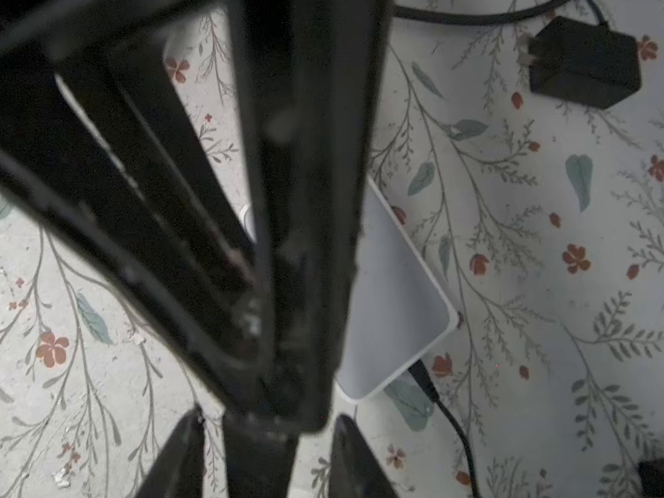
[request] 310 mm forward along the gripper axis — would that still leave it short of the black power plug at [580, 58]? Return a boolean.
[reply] false
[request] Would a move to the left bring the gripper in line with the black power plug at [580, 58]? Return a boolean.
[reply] false
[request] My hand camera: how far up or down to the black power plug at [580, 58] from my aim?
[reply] up: 44 mm
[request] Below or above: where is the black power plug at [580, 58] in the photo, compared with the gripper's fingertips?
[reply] above
